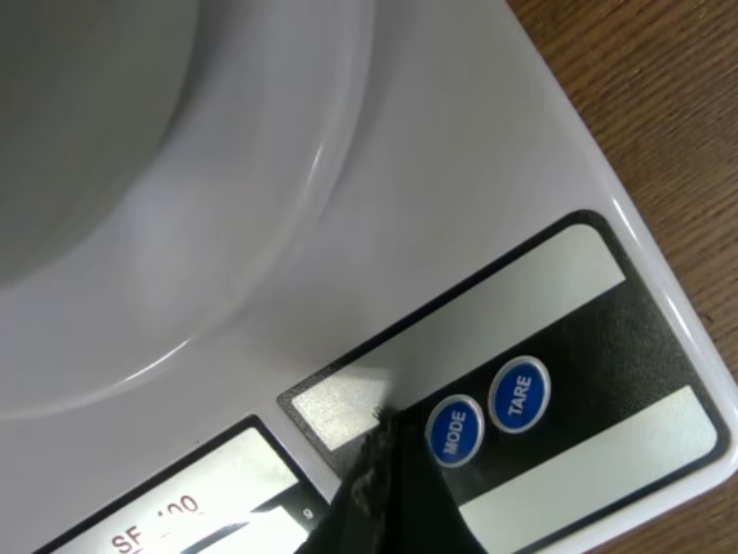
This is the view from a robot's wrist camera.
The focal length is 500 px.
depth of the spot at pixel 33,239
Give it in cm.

roughly 8.2 centimetres

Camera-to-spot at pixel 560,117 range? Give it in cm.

roughly 8.2 centimetres

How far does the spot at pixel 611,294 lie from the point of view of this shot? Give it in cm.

roughly 8.5 centimetres

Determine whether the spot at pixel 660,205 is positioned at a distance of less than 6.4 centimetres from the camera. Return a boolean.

false

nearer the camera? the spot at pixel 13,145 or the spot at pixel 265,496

the spot at pixel 13,145

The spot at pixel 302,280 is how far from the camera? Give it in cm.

roughly 9.3 centimetres

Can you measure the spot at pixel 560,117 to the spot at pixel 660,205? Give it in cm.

roughly 3.6 centimetres

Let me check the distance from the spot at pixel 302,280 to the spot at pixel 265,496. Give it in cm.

roughly 4.6 centimetres

